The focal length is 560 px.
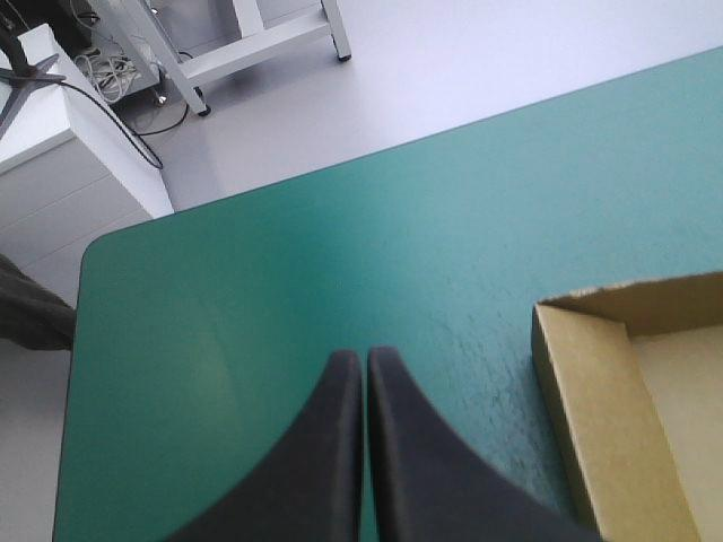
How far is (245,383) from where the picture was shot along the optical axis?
0.537 metres

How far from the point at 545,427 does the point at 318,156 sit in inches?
55.69

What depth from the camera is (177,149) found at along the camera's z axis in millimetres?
1944

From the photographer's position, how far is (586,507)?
357 millimetres

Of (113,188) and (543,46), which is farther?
(543,46)

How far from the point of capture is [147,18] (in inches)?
65.86

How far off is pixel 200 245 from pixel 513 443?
1.289 feet

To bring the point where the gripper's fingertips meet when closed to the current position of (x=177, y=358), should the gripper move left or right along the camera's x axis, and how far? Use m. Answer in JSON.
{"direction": "left", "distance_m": 0.183}

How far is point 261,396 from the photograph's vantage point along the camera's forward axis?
0.526 m

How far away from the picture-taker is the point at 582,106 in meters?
0.631

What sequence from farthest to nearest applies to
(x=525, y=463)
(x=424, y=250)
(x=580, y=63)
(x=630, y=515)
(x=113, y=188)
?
(x=580, y=63) > (x=113, y=188) > (x=424, y=250) > (x=525, y=463) > (x=630, y=515)

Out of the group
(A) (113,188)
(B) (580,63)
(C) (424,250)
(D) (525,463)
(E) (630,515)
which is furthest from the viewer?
(B) (580,63)

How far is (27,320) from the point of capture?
1434 mm

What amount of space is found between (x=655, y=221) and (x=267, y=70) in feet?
5.801

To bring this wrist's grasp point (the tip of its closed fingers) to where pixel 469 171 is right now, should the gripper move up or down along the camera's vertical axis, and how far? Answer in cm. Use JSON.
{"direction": "up", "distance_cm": 11.1}

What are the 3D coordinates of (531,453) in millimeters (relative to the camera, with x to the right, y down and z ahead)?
(139, 168, 449)

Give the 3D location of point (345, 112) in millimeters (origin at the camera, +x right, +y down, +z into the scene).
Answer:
(-40, -437, 1860)

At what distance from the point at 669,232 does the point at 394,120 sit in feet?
4.368

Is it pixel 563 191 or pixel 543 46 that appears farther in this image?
pixel 543 46

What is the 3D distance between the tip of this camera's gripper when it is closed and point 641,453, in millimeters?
335

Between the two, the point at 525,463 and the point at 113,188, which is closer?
the point at 525,463

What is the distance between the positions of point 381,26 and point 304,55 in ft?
0.994

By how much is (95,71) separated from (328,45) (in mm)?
836

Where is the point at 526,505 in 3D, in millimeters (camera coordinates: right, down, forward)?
(19, 30, 64)

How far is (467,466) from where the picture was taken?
0.243ft

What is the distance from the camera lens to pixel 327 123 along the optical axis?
6.066 ft

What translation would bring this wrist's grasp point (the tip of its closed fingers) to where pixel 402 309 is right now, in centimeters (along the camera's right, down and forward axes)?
(4.3, 3.4, 42.3)
